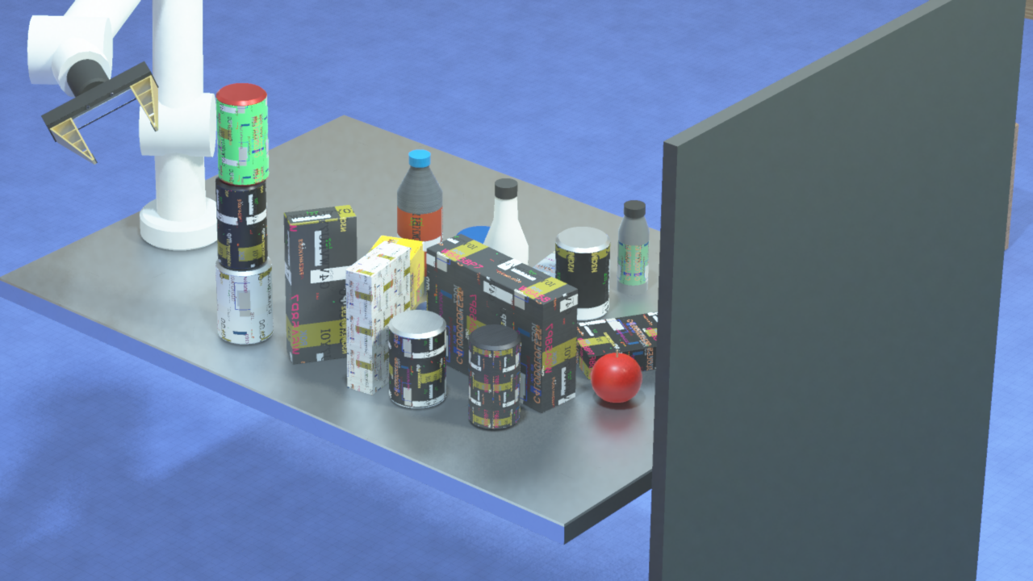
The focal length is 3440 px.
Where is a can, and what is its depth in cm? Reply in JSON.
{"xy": [417, 359], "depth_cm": 439.3}
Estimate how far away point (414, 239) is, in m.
4.701
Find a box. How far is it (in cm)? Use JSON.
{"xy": [512, 301], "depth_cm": 439.3}
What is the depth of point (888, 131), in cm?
418.7
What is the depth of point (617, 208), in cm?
647.6
